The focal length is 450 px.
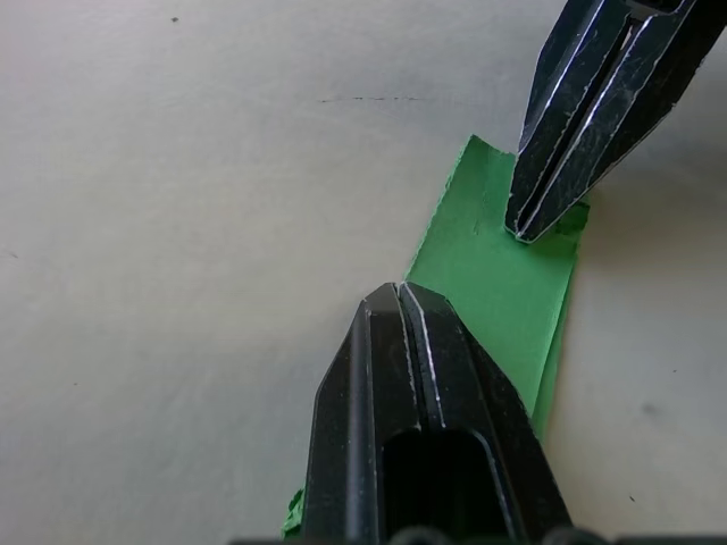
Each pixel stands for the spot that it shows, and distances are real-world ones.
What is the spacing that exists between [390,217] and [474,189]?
0.080 feet

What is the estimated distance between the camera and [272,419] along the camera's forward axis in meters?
0.086

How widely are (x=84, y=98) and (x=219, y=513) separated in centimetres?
12.0

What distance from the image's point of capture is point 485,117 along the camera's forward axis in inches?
5.03

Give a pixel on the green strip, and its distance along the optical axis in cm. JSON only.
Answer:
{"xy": [499, 284], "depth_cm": 10.7}

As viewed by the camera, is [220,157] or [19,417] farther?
[220,157]

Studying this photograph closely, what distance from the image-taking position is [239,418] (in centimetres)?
8.6

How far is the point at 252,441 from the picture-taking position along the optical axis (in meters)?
0.084

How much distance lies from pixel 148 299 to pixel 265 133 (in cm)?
5.5

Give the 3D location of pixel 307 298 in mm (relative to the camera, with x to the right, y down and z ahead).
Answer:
(-12, 6, 100)

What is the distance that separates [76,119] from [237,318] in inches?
3.18

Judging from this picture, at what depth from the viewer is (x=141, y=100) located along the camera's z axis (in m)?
0.129

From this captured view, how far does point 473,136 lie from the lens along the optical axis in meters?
0.124

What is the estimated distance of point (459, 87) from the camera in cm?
13.4

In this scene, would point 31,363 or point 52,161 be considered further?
point 52,161

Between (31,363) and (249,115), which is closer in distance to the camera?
(31,363)

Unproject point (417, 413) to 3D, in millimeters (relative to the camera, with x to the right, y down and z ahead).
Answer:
(7, 19, 60)

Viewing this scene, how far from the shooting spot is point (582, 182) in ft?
0.320
